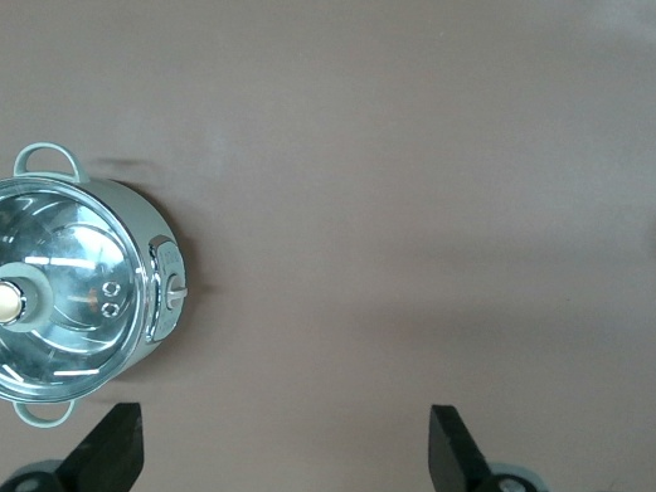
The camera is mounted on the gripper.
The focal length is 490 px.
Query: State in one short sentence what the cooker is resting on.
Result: The cooker is resting on a plain, smooth surface.
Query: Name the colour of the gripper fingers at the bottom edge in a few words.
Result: Black.
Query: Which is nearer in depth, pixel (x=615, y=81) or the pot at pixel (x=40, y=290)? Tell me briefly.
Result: It's the pot at pixel (x=40, y=290).
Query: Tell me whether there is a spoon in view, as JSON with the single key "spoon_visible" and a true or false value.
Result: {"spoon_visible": false}
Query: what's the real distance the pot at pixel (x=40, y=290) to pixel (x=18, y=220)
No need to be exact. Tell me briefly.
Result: About 129 mm.
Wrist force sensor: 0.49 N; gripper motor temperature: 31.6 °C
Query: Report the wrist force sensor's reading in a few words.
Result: 0.49 N
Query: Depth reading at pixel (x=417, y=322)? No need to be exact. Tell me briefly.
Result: Depth: 635 mm.
